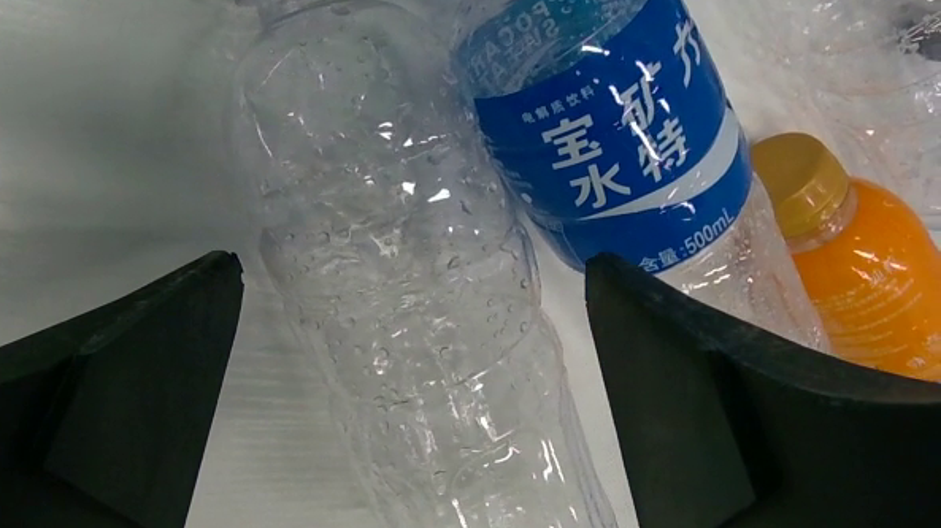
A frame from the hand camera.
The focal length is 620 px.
Which sits closer to the frame's left border: the blue-labelled bottle at pixel 586,70 or the orange bottle at pixel 865,252?
the blue-labelled bottle
When painting this scene from back to front, would the orange bottle at pixel 865,252 be painted before the blue-labelled bottle at pixel 586,70?
yes
Does the orange bottle at pixel 865,252 fall inside the left half of the frame?
no
